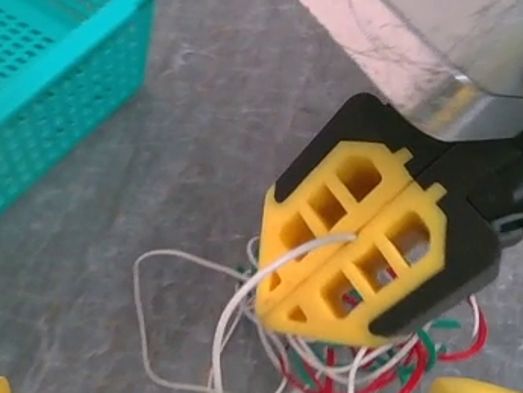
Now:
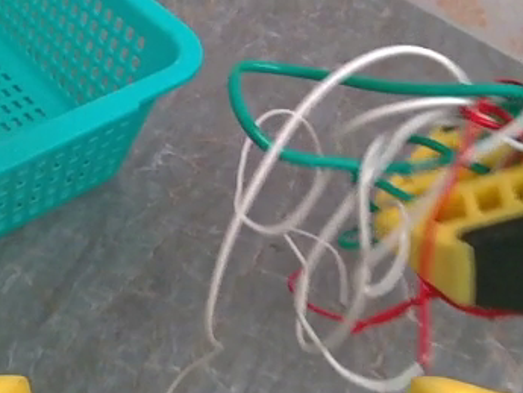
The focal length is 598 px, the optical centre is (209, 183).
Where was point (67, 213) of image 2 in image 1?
[108, 129]
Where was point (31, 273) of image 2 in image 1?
[90, 188]
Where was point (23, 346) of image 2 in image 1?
[99, 249]
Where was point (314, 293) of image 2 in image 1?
hidden
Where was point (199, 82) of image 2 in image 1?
out of view
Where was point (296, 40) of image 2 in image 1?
out of view
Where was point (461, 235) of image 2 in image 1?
moved
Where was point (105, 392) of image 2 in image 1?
[178, 269]
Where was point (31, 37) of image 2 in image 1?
out of view
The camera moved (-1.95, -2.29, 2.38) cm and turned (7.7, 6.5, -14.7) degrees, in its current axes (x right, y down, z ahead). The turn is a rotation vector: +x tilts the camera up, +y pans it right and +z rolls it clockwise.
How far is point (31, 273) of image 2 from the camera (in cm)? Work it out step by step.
Match in image 1: (90, 188)
Lens distortion: small
Without the rotation = (90, 188) rotated by (-7.7, -6.5, 14.7) degrees = (9, 229)
Disparity in y = 229 − 273 = -44 px
Pixels from centre = 229 − 183 = 46 px
Depth = (focal length × move down − pixels from centre × move ahead) / disparity = (598 × (-2.29) − 46 × 2.38) / (-44) = (-1369.42 − 109.48) / (-44) = -1478.9 / (-44) = 33.6 cm
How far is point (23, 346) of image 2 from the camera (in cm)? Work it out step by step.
Match in image 1: (99, 249)
Lens distortion: small
Without the rotation = (99, 249) rotated by (-7.7, -6.5, 14.7) degrees = (0, 294)
Disparity in y = 294 − 346 = -52 px
Pixels from centre = 294 − 183 = 111 px
Depth = (focal length × move down − pixels from centre × move ahead) / disparity = (598 × (-2.29) − 111 × 2.38) / (-52) = (-1369.42 − 264.18) / (-52) = -1633.6 / (-52) = 31.4 cm
